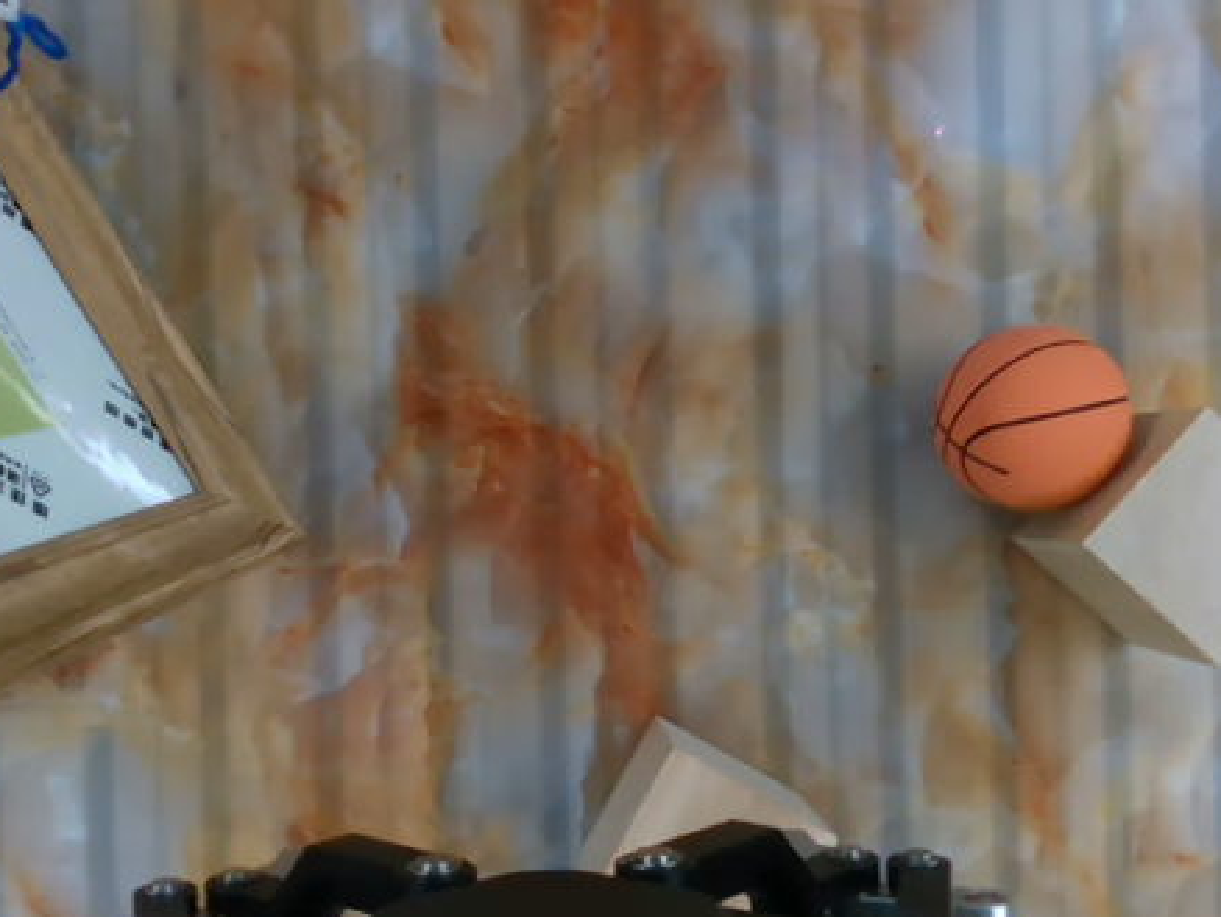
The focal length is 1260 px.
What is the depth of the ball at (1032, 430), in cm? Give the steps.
Actual span ≈ 5.9 cm
Edges: (1032, 327), (1032, 511)
Span in the image = 511 − 327 = 184 px
Depth = focal length × actual span ÷ span in the image = 1260 × 5.9 ÷ 184 = 40.4 cm
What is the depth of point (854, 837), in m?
0.454
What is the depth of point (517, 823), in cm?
45.3
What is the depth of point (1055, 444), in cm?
39.5
